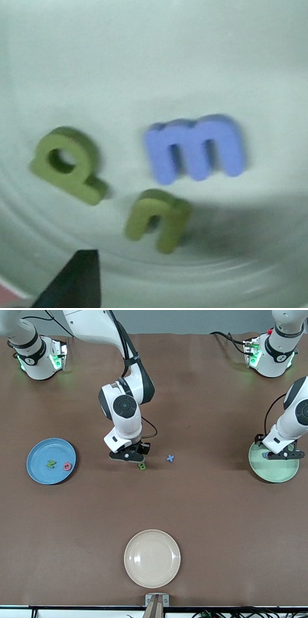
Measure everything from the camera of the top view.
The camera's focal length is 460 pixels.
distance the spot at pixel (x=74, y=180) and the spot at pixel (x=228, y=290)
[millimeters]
about 78 mm
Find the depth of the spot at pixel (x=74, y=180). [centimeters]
about 19.5 cm
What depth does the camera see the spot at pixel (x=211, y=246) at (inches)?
about 7.8 in
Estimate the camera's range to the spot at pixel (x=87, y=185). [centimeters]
about 19.5 cm
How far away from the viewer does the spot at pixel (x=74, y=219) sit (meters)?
about 0.211 m
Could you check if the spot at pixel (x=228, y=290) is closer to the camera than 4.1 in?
no
